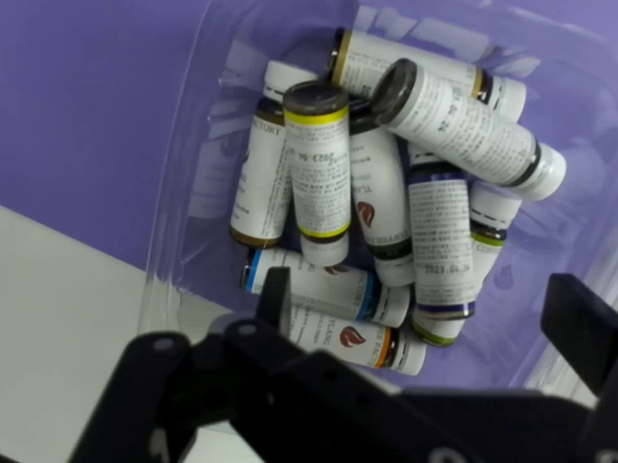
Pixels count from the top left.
Please determine how far apart the green-banded bottle located at [380, 199] and the yellow-banded bottle located at [322, 173] are. In mm, please.

about 31 mm

I want to know how far the spot at [262, 61] is from the camera. In mm, please.

about 202 mm

Judging by depth only, is the spot at [147, 359] nearer to the viewer than the green-banded bottle located at [380, 199]? Yes or no?

yes

What's the depth to the brown-banded bottle located at [261, 173] (mm)?

about 194 mm

How far into the scene is the dark-blue-banded bottle located at [441, 244], counting from the camera (mm)?

about 187 mm

